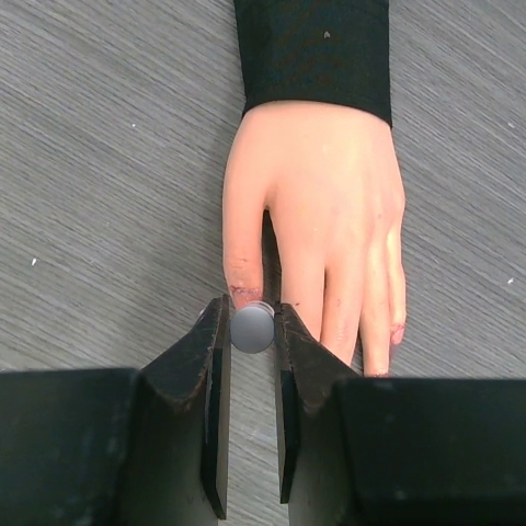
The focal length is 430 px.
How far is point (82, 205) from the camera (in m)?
0.197
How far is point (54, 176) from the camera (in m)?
0.195
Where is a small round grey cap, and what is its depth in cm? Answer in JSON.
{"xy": [252, 327], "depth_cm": 14.0}
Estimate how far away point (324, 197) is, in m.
0.177
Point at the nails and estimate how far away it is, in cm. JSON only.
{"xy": [241, 294], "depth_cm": 18.4}
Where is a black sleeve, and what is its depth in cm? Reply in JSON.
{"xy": [316, 56], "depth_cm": 17.4}
